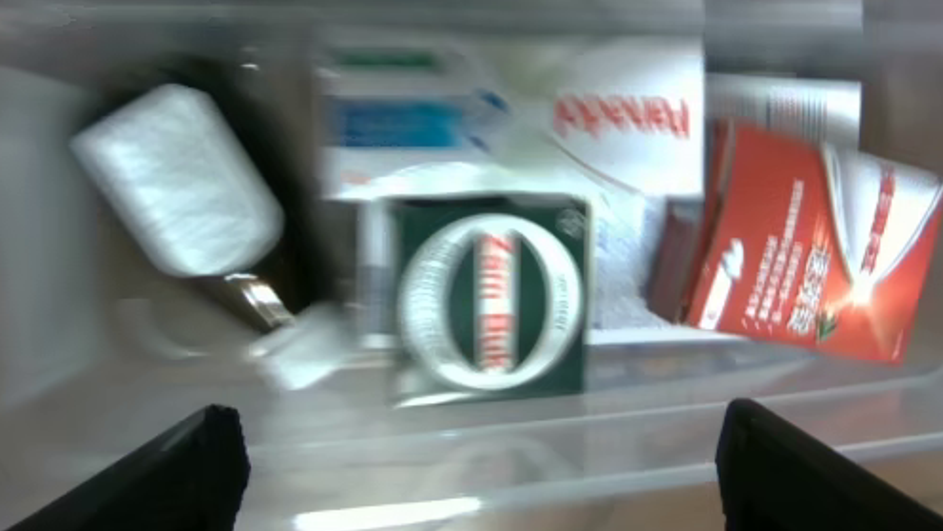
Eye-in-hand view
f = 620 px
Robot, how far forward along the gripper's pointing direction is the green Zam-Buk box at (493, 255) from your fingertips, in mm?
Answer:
97
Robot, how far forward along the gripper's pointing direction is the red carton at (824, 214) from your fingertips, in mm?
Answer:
113
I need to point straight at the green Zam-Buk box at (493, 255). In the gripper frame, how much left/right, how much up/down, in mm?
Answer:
9 to the right / 24 down
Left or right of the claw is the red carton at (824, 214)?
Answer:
right
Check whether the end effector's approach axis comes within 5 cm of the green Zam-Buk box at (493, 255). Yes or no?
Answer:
Yes
